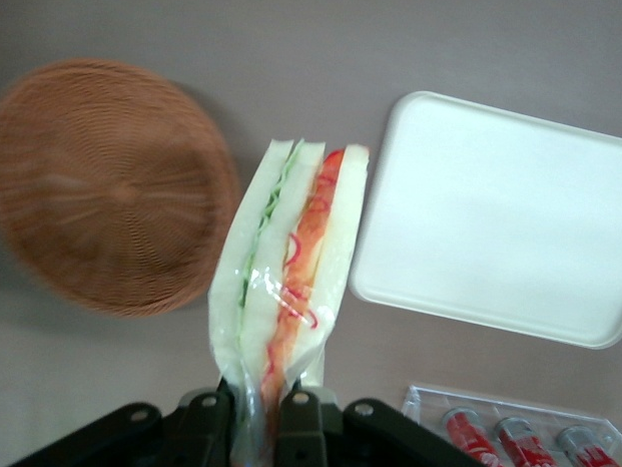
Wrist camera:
Which has the larger distance to the camera, point (551,263) or point (70,422)?
(A) point (551,263)
(B) point (70,422)
(B) point (70,422)
Where along the depth axis is point (455,253), counting from the camera?
(A) 496 millimeters
(B) 294 millimeters
(A) 496 millimeters
What is the true 3D distance from point (455,253) to point (359,214)?
(A) 221 millimeters
(B) 386 millimeters
(B) 386 millimeters
Work out how far point (357,387) is from point (70,422).
(A) 841 millimeters
(B) 2919 millimeters
(C) 1567 millimeters
(D) 451 millimeters
(D) 451 millimeters
Of point (359,214) and point (136,221), is the latter farther from the camera?
(A) No
(B) Yes
(B) Yes
How far from the camera would you say point (344,102) is?
(A) 451 millimeters
(B) 268 millimeters
(A) 451 millimeters
